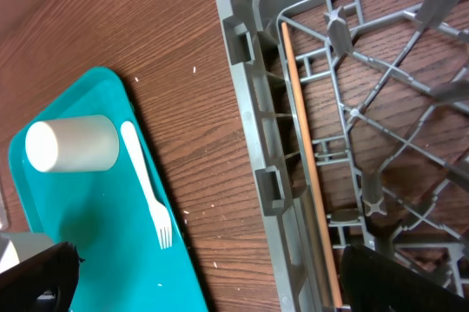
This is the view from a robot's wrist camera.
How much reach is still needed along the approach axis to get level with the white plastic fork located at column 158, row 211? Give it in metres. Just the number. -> 0.204
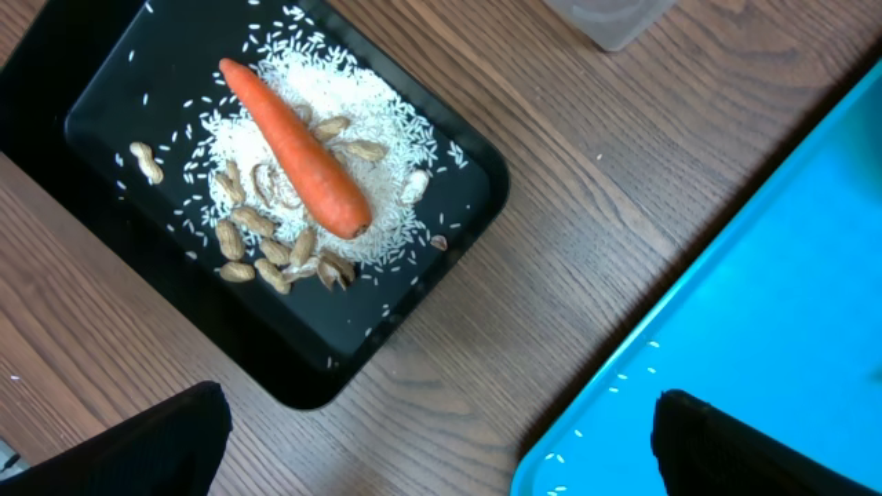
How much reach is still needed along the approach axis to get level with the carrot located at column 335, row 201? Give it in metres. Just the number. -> 0.153
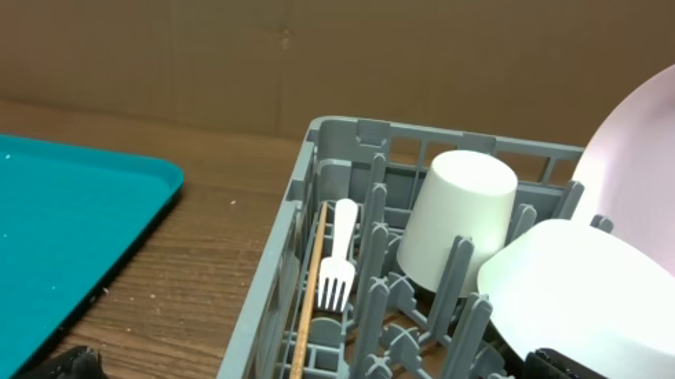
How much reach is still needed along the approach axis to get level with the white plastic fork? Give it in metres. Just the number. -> 0.205
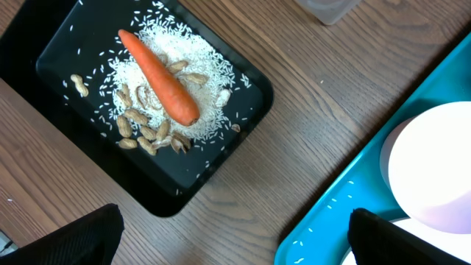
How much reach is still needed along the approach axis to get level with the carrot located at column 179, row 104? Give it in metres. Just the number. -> 0.159
